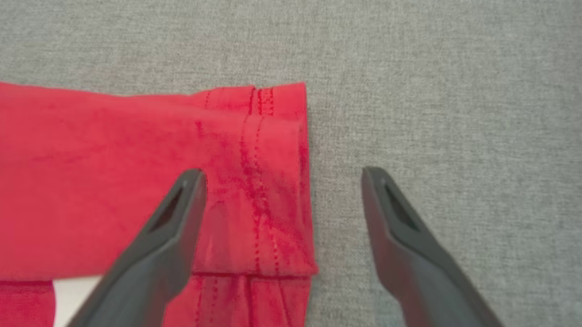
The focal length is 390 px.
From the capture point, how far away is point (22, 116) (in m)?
0.14

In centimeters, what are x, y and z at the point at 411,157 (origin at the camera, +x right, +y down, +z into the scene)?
(4.5, -0.2, 15.1)

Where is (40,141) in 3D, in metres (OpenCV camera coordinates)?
(-0.092, -0.008, 0.137)

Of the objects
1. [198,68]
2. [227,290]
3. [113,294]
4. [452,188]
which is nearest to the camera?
[113,294]

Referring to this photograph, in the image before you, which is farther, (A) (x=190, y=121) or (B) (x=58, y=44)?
(B) (x=58, y=44)

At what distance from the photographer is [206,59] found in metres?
0.18

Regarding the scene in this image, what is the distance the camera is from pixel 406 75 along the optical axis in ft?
0.55

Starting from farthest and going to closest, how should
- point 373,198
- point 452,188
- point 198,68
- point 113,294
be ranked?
point 198,68
point 452,188
point 373,198
point 113,294

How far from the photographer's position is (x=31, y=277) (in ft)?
0.42

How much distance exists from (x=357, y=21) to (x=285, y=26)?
0.03m

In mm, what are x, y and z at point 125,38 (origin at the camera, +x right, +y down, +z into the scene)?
(-82, -62, 187)

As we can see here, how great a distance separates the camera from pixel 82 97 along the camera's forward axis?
0.14 metres

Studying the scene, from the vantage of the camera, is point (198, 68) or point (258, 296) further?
point (198, 68)

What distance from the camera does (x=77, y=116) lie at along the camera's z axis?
137 millimetres

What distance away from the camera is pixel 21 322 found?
129mm

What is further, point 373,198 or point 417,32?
point 417,32

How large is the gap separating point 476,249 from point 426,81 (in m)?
0.07

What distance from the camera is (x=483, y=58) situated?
17.0 centimetres

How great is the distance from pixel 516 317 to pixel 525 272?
0.58 inches

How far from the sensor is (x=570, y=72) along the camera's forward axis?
165mm

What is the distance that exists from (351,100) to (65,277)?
0.12 m

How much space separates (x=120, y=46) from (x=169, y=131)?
8.4 cm
